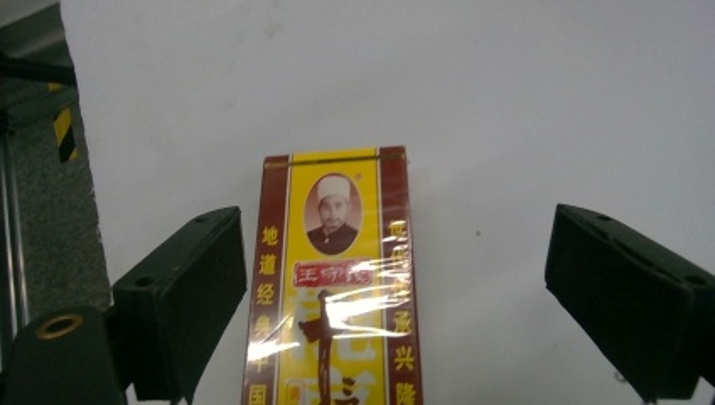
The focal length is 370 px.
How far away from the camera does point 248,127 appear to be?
18.8 cm

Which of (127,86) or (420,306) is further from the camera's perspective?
(127,86)

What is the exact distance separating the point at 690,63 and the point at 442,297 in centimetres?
16.2

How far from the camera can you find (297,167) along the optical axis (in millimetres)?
148

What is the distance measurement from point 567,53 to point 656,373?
6.43 inches

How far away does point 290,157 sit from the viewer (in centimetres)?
15.0

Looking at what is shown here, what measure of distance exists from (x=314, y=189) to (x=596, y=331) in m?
0.10

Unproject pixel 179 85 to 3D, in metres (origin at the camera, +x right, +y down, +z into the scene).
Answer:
(-0.100, -0.066, 0.206)

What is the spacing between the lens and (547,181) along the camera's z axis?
15.7 cm

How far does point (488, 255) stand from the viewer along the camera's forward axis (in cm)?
14.8

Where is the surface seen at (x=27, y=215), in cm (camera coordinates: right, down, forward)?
(-92.5, 3.8, 102.1)

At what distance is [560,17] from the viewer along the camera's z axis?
0.19 m

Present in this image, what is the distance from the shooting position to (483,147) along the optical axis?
0.17 m

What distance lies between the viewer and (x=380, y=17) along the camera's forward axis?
205 mm

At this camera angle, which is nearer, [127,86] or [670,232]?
[670,232]

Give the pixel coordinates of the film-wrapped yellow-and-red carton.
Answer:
(338, 279)

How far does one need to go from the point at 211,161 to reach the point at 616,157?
187mm

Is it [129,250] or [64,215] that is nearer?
[129,250]
